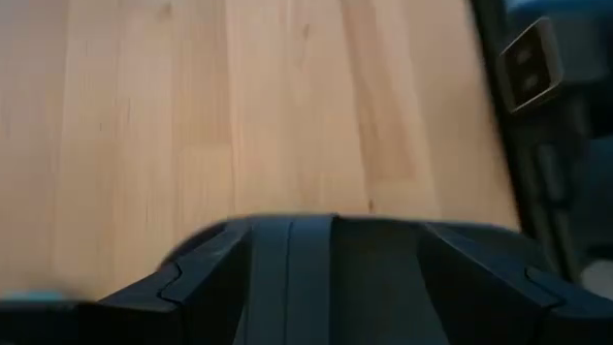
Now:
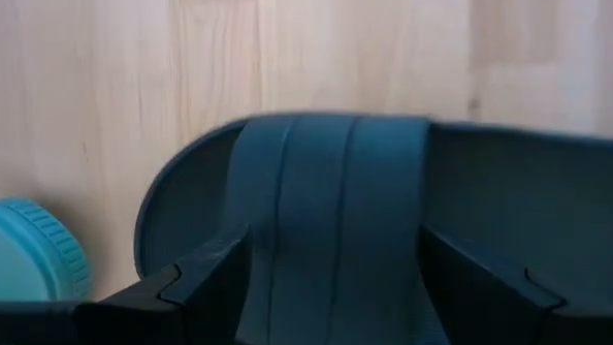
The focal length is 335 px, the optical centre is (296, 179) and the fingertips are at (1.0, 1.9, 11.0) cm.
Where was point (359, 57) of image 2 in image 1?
[299, 178]
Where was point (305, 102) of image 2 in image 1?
[265, 207]
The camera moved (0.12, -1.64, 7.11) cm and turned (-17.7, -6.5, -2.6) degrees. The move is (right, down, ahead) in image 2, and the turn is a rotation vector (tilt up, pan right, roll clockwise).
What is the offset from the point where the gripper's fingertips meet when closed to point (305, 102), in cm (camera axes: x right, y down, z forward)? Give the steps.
Same point in image 1: (265, 207)
Lens distortion: small
Corrected for the turn = (265, 207) rotated by (17.7, 6.5, 2.6) degrees = (304, 102)
Parallax in x = 304 − 305 = -1 px, too small to triangulate
Depth ≈ 14.8 cm
Right of the camera = (x − centre x) × depth ÷ focal length = (305 − 296) × 14.8 ÷ 335 = 0.4 cm
Down from the camera = (y − centre y) × depth ÷ focal length = (102 − 179) × 14.8 ÷ 335 = -3.4 cm
Offset = (right, down, depth) − fingertips = (0.4, -3.4, 14.8) − (1.0, 1.9, 11.0) = (-0.6, -5.3, 3.8) cm
Between the fingers? no
